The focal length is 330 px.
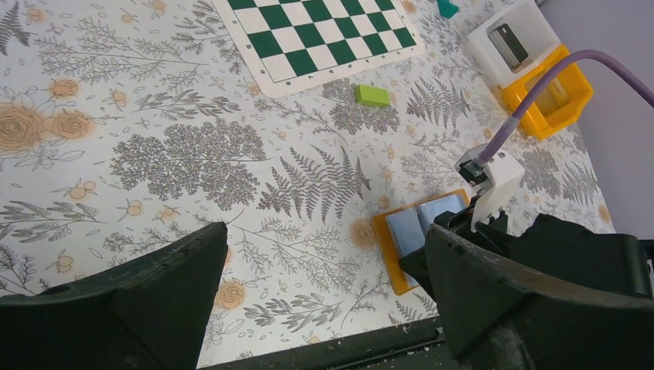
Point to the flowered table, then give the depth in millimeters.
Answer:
(193, 162), 348 millimeters

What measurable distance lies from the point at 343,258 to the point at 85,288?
334 millimetres

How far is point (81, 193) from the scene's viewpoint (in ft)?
0.971

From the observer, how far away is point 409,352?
0.397 meters

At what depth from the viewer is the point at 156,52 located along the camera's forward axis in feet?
1.195

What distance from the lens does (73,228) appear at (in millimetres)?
286

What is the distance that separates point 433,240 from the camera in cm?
13.9

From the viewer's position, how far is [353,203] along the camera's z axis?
42.4 centimetres

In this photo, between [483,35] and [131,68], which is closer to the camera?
[131,68]

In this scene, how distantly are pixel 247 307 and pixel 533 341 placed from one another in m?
0.301

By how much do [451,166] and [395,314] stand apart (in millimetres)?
252

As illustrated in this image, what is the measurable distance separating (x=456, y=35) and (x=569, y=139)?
0.349 metres

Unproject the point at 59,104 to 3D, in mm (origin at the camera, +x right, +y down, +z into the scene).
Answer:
(-253, -79, 308)

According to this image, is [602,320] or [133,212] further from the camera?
[133,212]

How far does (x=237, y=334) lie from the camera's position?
32.0 cm

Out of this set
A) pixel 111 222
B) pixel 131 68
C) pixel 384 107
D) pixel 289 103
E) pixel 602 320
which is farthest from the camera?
pixel 384 107

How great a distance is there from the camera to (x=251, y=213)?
1.183 feet

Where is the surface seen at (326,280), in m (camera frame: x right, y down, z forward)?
(-0.002, 0.105, 0.377)
